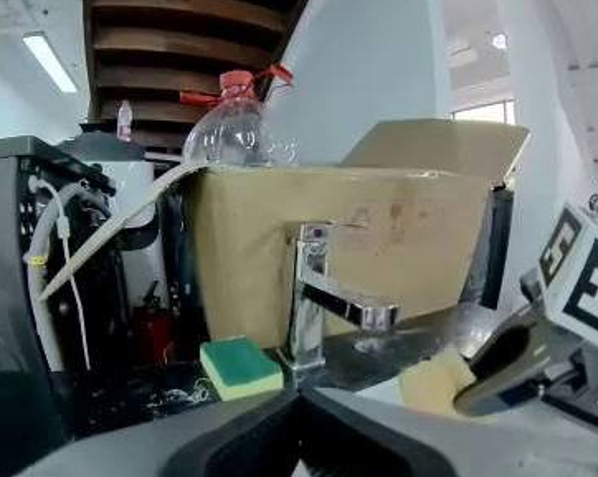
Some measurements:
- more distant of the point at column 405, row 164 / the point at column 365, row 85: The point at column 365, row 85.
- the point at column 430, row 322 distance to camera: 0.421 m.
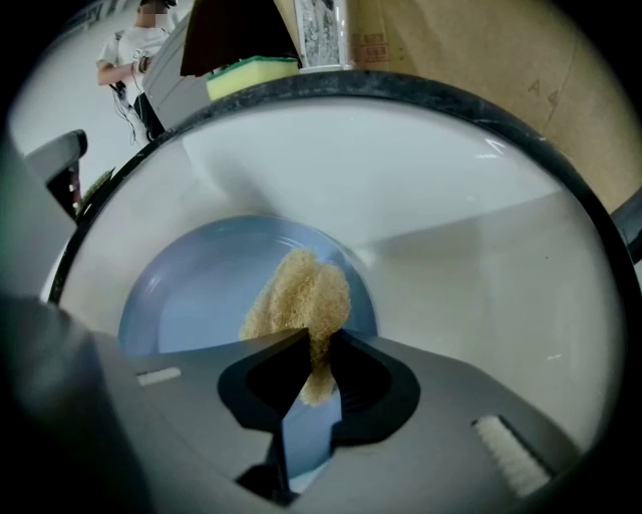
- more distant of the point at column 425, row 272 / the point at column 192, row 170: The point at column 192, row 170.
- the point at column 231, row 193 distance to camera: 0.181 m.
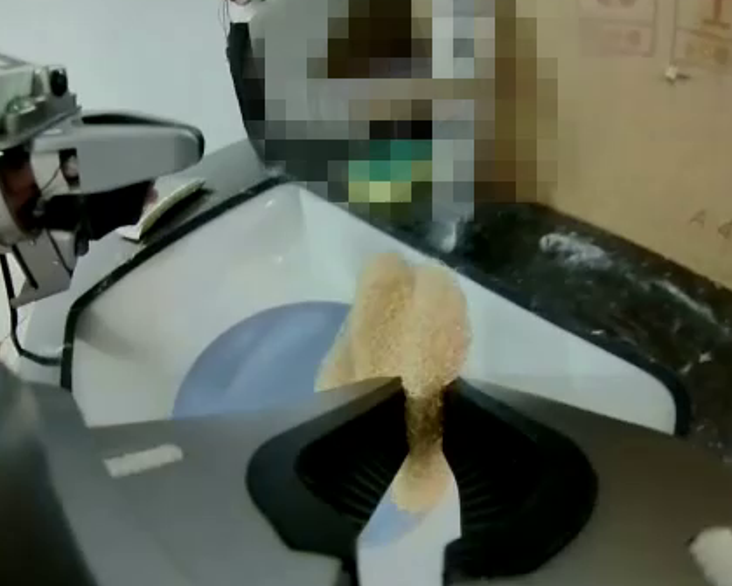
- more distant of the point at column 520, row 257 / the point at column 551, row 328: The point at column 520, row 257.
- the point at column 626, row 166 distance to camera: 0.112 m.
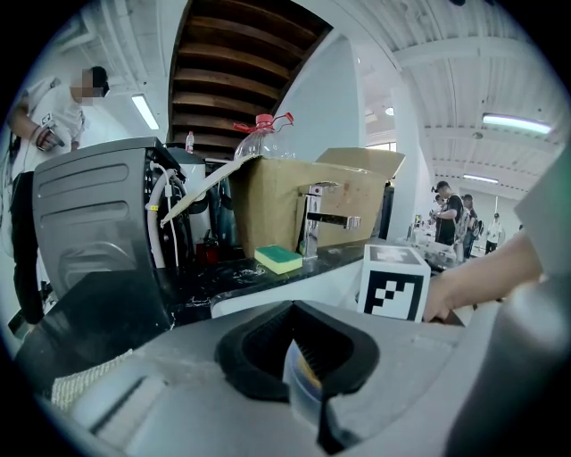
- more distant of the point at column 384, row 280 / the point at column 223, row 195: The point at column 223, row 195.
- the point at column 332, row 165 distance to camera: 0.329 m.
